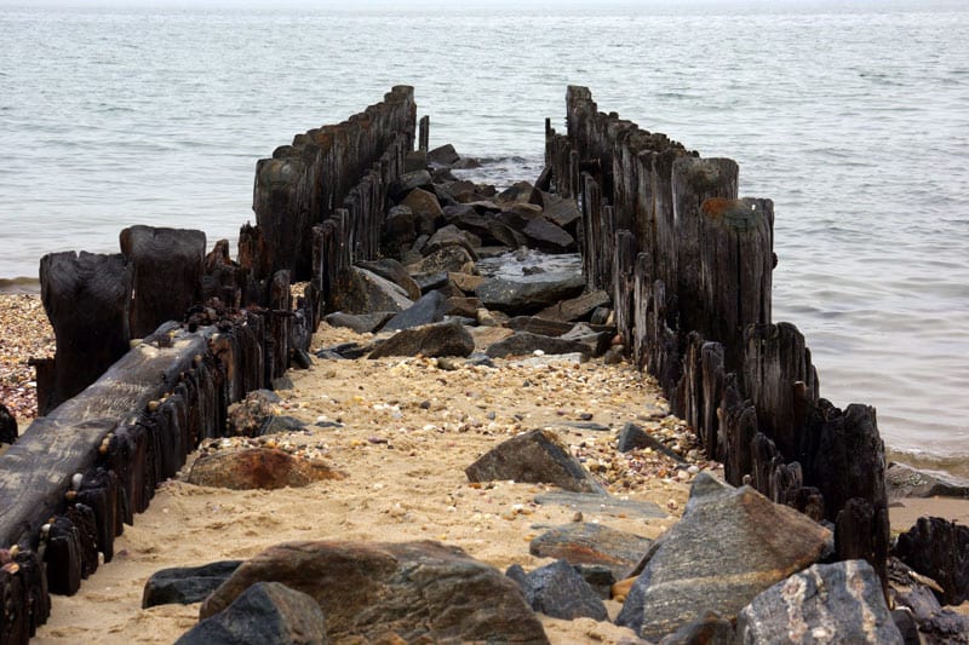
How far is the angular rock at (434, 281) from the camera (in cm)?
1157.0
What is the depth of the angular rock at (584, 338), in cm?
877.0
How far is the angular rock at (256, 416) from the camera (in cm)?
634.8
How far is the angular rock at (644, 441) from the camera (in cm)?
624.6
